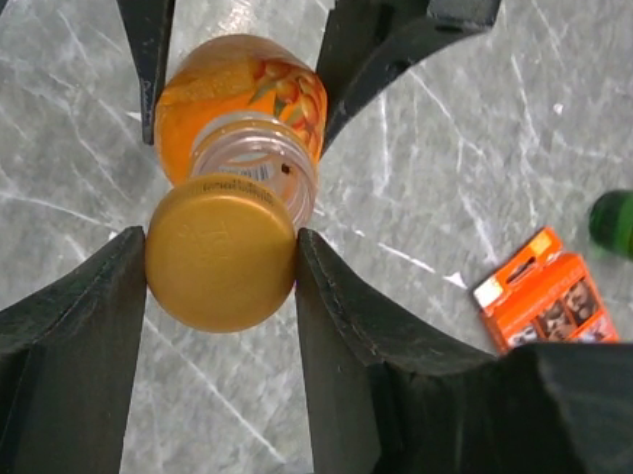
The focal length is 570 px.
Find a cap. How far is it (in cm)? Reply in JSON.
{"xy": [221, 244], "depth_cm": 13.9}
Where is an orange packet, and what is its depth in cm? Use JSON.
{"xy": [540, 297], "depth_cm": 49.2}
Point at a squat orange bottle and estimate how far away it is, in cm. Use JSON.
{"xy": [240, 113], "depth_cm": 18.2}
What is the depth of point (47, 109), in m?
0.39
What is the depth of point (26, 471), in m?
0.07
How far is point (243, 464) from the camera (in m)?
0.46
